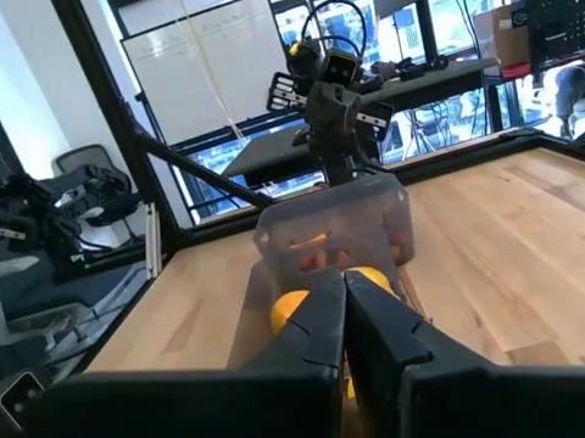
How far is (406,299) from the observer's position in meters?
0.402

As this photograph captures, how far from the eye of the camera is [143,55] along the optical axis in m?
3.110

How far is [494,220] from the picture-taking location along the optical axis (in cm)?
50.3

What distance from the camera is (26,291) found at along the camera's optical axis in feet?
5.758

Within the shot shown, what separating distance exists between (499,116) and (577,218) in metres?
2.505

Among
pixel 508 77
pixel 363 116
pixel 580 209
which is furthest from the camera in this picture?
pixel 508 77

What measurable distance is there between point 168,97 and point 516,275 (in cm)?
322.0

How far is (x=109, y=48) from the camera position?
3.153 m

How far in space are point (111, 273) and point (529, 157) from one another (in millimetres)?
837

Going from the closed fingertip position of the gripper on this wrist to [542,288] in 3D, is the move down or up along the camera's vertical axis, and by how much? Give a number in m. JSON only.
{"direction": "down", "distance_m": 0.046}

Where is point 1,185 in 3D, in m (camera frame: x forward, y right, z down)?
(0.715, -0.509, -0.059)

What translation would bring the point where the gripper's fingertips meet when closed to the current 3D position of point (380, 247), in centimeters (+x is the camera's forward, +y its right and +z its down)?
(30.0, 7.6, 1.1)

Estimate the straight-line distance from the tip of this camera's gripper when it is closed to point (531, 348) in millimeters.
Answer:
267

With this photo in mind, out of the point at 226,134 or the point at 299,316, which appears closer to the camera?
the point at 299,316

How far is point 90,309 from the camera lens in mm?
1732

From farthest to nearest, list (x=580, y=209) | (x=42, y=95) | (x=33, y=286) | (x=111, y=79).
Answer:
1. (x=42, y=95)
2. (x=33, y=286)
3. (x=111, y=79)
4. (x=580, y=209)

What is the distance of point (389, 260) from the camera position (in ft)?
1.326

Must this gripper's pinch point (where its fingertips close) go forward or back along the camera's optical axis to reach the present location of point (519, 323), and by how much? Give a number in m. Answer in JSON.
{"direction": "forward", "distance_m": 0.217}

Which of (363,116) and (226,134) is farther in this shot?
(226,134)

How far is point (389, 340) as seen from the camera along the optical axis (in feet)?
0.219

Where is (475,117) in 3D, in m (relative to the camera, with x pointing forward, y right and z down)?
(2.882, 1.369, -0.758)

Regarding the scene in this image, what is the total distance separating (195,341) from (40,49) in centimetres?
377.4

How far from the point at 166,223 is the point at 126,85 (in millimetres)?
2883

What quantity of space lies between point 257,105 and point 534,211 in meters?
2.910

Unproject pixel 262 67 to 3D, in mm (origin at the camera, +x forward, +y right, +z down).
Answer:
(3109, -228, -1185)

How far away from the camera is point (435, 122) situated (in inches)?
114.97

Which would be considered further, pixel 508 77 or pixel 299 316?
pixel 508 77
